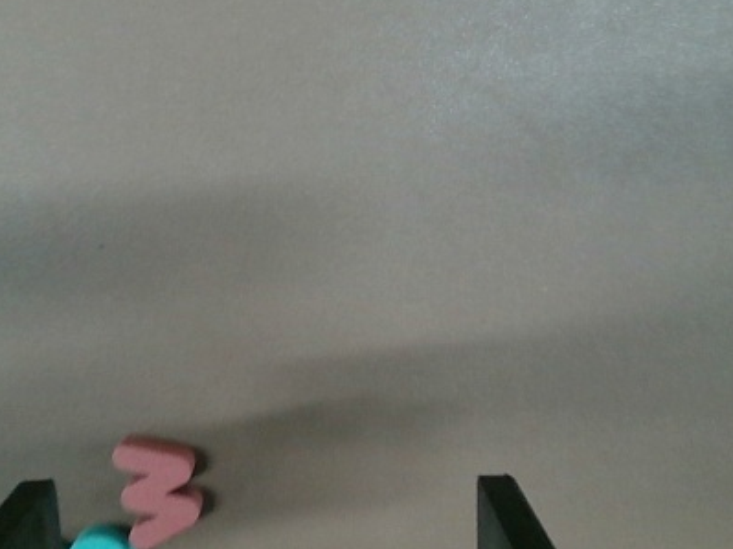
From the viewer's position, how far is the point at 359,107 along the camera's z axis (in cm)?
21.5

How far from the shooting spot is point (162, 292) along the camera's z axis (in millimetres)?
221

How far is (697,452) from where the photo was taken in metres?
0.243

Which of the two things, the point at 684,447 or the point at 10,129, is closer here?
the point at 10,129

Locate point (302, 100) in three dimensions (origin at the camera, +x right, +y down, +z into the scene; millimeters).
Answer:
(-20, -53, 213)

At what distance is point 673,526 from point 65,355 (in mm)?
207

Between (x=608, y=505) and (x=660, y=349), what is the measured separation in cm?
5.5

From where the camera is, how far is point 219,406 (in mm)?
229

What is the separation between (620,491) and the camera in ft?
0.799

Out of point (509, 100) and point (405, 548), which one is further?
point (405, 548)

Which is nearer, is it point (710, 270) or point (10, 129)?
point (10, 129)

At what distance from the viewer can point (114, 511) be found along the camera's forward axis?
23.3 centimetres

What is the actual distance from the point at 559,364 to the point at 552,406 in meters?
0.014

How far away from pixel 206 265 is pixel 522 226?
0.099 metres

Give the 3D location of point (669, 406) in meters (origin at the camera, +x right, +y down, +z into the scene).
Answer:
(0.098, 0.042, 0.239)

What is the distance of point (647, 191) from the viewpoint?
0.226 m

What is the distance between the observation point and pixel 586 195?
22.5 cm

